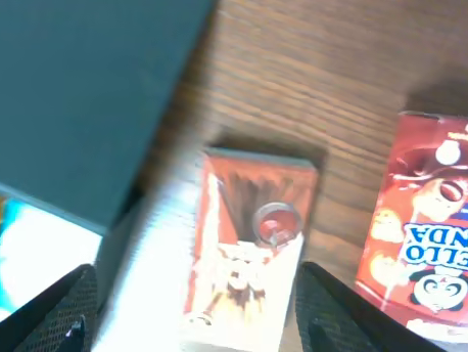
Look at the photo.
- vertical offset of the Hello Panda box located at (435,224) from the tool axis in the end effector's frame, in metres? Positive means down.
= 0.041
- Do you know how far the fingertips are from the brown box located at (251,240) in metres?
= 0.143
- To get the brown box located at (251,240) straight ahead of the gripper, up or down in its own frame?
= down
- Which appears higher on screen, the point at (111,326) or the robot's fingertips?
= the robot's fingertips
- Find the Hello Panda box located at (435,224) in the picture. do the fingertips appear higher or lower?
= lower
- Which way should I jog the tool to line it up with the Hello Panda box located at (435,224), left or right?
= right
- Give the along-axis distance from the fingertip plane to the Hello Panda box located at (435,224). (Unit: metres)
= 0.092
